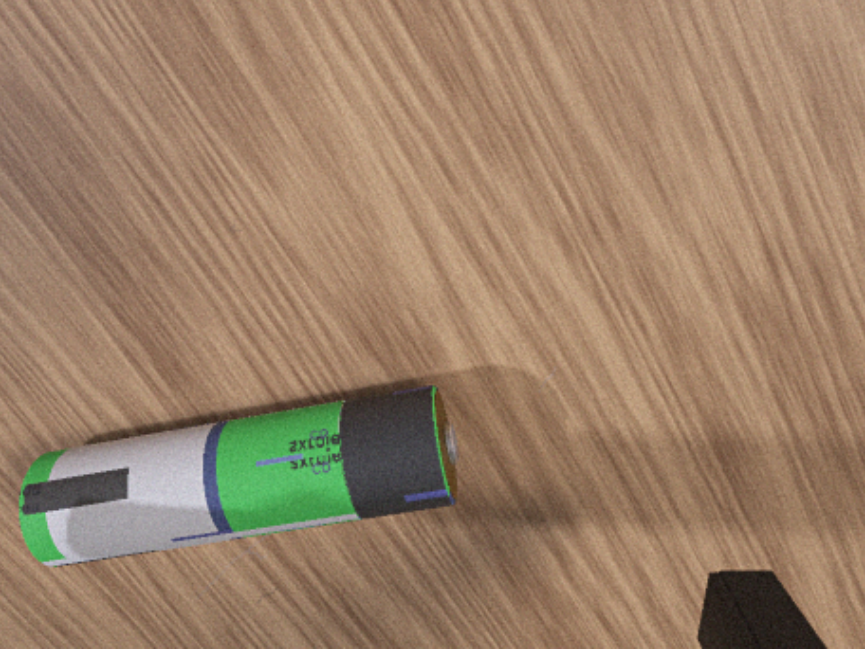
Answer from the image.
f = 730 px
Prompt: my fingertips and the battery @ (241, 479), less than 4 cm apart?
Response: Yes

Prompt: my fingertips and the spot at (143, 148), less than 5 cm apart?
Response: No

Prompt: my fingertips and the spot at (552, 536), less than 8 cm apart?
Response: Yes

